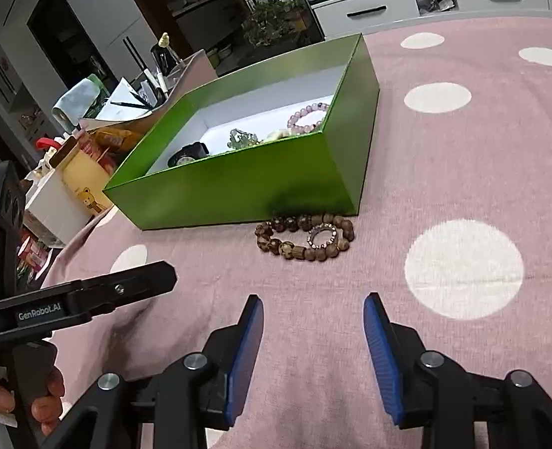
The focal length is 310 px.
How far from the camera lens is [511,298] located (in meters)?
0.125

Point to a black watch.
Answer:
(187, 154)

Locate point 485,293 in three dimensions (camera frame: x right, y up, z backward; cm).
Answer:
(11.2, -3.8, -13.5)

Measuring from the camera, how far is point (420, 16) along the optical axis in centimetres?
130.2

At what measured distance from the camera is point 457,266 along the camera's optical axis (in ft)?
0.505

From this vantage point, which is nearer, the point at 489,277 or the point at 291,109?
the point at 489,277

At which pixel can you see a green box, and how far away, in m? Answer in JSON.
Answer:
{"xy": [240, 189], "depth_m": 0.231}

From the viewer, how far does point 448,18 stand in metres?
1.245

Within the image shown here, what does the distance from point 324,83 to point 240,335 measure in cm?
33.0

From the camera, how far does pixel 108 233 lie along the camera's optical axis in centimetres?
40.9

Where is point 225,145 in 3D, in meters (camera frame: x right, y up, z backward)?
(-0.068, 0.104, -0.395)

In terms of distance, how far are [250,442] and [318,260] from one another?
0.414 feet

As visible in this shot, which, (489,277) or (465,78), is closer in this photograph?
(489,277)

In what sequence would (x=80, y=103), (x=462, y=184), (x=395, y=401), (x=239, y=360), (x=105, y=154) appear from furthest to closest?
(x=80, y=103) → (x=105, y=154) → (x=462, y=184) → (x=239, y=360) → (x=395, y=401)

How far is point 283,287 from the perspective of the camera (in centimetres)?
20.6

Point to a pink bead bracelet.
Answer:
[307, 119]

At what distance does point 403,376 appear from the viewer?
0.068 metres

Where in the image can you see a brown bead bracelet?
[305, 236]

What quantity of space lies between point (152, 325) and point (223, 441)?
0.414 feet

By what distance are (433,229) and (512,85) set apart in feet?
0.703

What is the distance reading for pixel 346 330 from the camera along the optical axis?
164 mm
